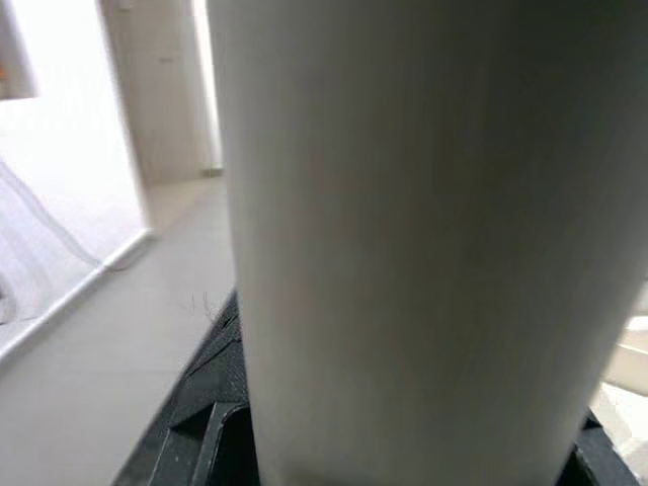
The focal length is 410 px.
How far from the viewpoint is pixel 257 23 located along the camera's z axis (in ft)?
0.16

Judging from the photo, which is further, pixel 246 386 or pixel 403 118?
pixel 246 386

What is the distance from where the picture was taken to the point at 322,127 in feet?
0.15

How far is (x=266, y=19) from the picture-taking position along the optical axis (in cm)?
4.7

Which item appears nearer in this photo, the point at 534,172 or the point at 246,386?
the point at 534,172

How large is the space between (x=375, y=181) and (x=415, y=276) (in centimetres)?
1.3

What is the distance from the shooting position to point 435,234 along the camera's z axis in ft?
0.16

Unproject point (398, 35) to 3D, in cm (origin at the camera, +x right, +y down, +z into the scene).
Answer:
(0.8, -2.1, 4.2)

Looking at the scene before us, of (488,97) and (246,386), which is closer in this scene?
(488,97)

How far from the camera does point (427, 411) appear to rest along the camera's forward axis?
57mm

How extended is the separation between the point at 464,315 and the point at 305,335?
2.1 centimetres

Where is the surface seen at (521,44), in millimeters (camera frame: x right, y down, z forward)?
(20, -19, 41)

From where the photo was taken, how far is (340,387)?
0.189 feet

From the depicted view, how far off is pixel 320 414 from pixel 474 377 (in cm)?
2.3

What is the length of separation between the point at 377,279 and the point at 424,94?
22 millimetres

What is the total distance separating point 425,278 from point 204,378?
0.04 metres

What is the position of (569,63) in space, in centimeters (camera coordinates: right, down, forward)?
(2.5, -1.8, 4.2)

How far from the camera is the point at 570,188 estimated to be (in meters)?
0.05

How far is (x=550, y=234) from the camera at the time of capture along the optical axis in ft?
0.15

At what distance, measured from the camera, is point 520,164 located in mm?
45
